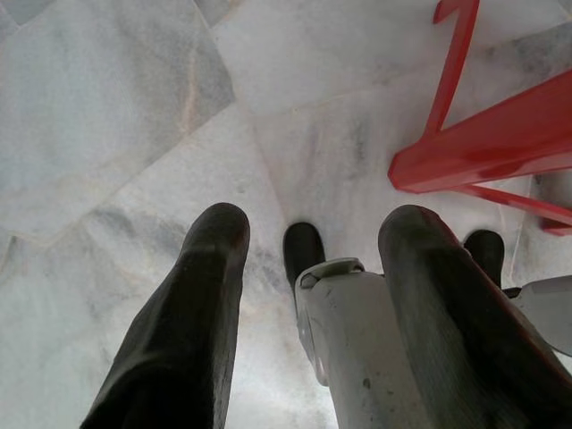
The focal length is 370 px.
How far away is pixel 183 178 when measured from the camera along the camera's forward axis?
2.149ft

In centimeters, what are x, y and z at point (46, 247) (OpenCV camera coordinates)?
(-44.7, 5.5, 66.9)

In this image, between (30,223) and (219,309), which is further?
(30,223)

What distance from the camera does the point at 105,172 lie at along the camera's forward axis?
2.159ft

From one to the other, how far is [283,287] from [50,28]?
2.061 ft

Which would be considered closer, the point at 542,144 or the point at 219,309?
the point at 219,309

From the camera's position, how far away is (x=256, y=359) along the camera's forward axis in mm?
669

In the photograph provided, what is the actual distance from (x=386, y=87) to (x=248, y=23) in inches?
10.54

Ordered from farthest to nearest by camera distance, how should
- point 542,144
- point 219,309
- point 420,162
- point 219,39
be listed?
point 219,39 > point 420,162 > point 542,144 > point 219,309

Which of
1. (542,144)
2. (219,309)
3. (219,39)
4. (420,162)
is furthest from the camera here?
(219,39)

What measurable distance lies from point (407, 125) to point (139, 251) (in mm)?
533

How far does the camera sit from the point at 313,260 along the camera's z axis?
2.059 feet

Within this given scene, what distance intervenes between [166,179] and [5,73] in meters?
0.348

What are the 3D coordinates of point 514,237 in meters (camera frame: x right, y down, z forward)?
(0.409, 0.036, 0.652)

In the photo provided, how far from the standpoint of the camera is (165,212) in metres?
0.660

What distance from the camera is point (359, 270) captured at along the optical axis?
0.898ft

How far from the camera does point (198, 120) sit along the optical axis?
2.127 ft

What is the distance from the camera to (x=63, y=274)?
672 mm

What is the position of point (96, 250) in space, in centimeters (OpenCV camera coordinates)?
(-35.3, 6.2, 66.7)

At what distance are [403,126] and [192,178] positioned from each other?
0.387 metres

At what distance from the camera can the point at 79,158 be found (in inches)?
25.90

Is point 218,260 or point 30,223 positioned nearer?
point 218,260

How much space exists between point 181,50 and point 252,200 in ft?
0.971
